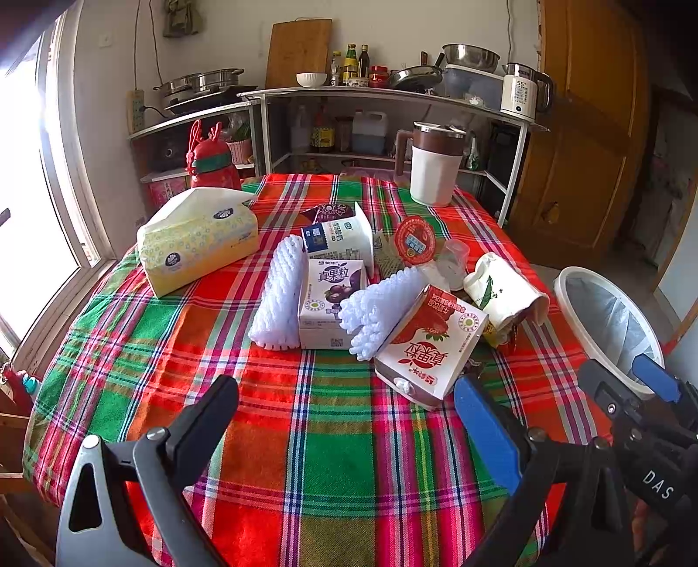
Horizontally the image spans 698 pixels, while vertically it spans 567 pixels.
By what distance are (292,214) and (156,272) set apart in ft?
0.69

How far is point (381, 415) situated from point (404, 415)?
15mm

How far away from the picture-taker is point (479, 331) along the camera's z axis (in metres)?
0.16

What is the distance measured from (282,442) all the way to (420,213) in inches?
14.23

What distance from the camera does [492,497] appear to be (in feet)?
0.38

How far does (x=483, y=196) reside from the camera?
3.946 ft

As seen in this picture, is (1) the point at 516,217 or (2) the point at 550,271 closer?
(1) the point at 516,217

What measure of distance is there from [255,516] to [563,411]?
239mm

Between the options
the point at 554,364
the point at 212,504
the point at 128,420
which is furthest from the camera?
the point at 554,364

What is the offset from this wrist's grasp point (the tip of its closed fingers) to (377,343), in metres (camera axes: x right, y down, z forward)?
(0.019, -0.010, 0.022)

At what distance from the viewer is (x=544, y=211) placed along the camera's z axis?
100.1cm

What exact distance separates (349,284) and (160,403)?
6.93 inches

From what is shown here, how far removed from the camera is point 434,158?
35.2 centimetres

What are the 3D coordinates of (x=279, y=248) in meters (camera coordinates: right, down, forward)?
(-0.061, -0.048, 0.240)

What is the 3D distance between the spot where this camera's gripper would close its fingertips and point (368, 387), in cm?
5.9

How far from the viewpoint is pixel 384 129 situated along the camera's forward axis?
40.60 inches

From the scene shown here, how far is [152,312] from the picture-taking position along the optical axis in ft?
0.74

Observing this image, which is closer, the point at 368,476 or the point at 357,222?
the point at 368,476

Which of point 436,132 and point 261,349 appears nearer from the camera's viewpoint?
point 261,349

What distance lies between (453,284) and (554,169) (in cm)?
119.6

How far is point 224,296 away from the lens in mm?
245

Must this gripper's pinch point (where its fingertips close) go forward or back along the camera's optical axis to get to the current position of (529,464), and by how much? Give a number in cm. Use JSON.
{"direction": "back", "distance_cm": 8.0}

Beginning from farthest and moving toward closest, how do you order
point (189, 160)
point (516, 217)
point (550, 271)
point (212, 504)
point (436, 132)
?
point (550, 271) > point (516, 217) > point (436, 132) > point (189, 160) > point (212, 504)

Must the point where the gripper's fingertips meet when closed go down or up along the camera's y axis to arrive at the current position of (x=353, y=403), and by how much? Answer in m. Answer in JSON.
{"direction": "down", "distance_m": 0.034}

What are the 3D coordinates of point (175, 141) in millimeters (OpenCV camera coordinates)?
(-804, -750, 921)

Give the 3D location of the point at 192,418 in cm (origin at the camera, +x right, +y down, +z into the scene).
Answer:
(-5.0, 3.9, 7.2)

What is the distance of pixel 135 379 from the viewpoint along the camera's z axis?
6.51 inches
